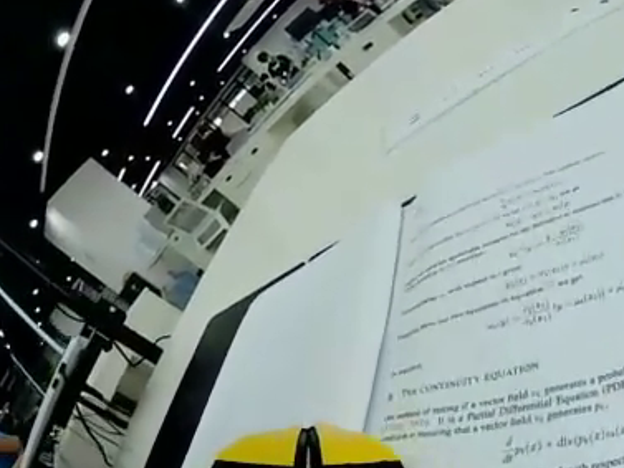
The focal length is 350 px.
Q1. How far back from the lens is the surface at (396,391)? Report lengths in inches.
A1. 4.7

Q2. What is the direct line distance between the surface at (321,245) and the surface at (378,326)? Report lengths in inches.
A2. 5.6

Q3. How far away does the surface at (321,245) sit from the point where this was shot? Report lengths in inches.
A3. 11.5

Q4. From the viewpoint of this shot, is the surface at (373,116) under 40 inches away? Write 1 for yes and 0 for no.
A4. 1

